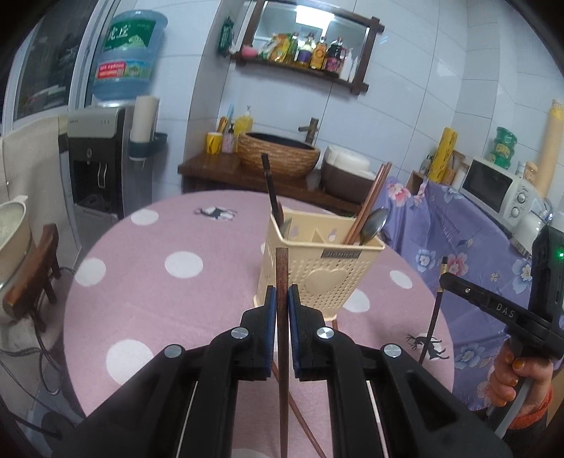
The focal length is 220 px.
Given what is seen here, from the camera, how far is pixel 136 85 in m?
0.52

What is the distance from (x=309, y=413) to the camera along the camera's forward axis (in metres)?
0.19

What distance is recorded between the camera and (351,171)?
0.77 metres

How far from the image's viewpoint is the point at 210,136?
98.5 centimetres

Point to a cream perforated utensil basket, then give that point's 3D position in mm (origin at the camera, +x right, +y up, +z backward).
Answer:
(317, 271), at (41, -41, -246)

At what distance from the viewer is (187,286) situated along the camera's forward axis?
316 millimetres

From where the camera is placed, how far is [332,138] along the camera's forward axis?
1.16 metres

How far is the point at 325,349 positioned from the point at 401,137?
4.727 ft

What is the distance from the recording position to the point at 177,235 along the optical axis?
1.362 ft

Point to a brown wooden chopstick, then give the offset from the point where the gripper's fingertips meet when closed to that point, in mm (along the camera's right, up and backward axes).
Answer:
(282, 271), offset (0, 16, 15)

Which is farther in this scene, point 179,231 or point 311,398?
point 179,231

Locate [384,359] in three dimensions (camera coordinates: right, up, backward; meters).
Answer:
(0.035, -0.042, -0.059)

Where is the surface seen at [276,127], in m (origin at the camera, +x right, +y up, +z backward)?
(-0.035, 0.620, -1.125)

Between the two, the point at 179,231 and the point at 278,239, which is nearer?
the point at 278,239

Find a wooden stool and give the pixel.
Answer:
(32, 282)

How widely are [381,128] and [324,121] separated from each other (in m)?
0.36

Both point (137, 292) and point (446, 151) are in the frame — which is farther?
point (446, 151)

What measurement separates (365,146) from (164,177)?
3.715 feet

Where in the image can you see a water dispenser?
[95,166]

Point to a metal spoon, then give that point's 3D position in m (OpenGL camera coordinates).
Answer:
[375,220], at (0.131, 0.022, -0.283)

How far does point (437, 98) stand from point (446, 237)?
95.8 centimetres

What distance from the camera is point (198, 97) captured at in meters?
0.75

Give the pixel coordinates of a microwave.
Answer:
(501, 190)
